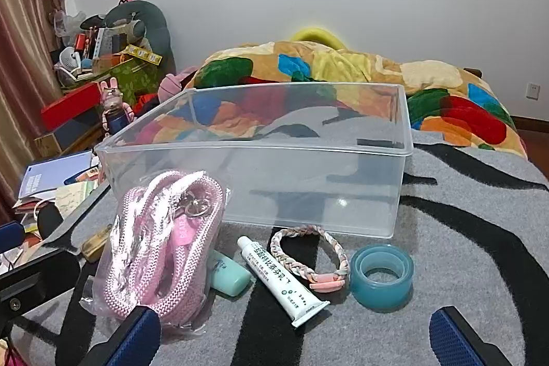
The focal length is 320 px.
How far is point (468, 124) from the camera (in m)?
0.580
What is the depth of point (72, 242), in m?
0.267
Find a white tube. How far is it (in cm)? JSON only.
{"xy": [301, 306], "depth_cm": 17.8}
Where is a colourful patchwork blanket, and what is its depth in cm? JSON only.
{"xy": [450, 102], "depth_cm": 63.3}
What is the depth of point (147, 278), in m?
0.179
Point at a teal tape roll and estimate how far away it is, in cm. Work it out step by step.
Location: (373, 294)
Edge pixels: (350, 276), (412, 276)
Apparent size = 412 - 350 = 62 px
Physical size ≈ 3.6 cm
Distance = focal length · physical size / apparent size = 320 · 3.6 / 62 = 18.6 cm
